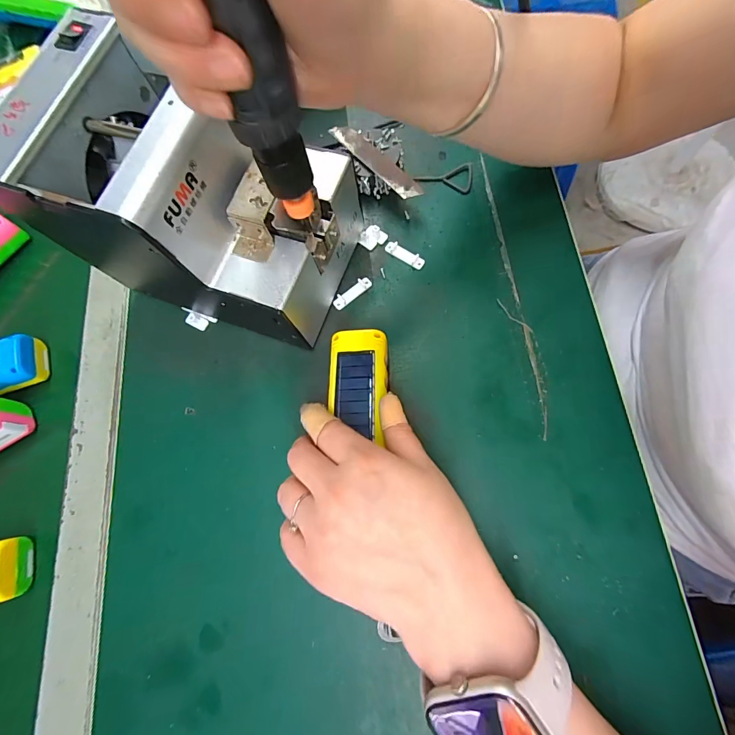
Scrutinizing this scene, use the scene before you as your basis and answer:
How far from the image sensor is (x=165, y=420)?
294 mm

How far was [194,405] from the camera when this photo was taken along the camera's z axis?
0.974 feet

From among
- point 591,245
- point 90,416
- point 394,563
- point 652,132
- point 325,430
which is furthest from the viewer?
point 591,245

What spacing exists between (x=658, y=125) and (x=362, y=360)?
25.3 centimetres

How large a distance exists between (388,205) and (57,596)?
0.408 metres

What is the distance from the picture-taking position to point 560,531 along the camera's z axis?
0.246 meters

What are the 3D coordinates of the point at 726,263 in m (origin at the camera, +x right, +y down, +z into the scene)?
(0.172, -0.050, 0.172)

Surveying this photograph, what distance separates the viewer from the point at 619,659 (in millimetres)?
220

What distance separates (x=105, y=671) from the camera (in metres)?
0.245

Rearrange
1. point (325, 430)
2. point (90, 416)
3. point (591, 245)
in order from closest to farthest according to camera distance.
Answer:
point (325, 430)
point (90, 416)
point (591, 245)

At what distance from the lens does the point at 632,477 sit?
0.247m

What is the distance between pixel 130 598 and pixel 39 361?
8.53 inches

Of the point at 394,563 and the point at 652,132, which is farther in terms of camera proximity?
the point at 652,132

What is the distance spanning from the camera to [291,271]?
9.04 inches

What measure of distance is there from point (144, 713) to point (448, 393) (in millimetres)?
298

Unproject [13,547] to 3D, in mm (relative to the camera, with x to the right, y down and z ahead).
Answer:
(-260, 133, 264)

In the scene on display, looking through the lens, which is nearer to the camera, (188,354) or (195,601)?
(195,601)

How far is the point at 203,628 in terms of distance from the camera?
0.252 metres

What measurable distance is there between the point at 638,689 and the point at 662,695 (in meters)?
0.013

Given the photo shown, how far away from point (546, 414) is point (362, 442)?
14.9cm

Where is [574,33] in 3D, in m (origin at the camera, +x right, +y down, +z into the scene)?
(0.130, -0.210, 0.226)

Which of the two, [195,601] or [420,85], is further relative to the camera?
[195,601]

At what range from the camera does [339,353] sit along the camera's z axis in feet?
0.866
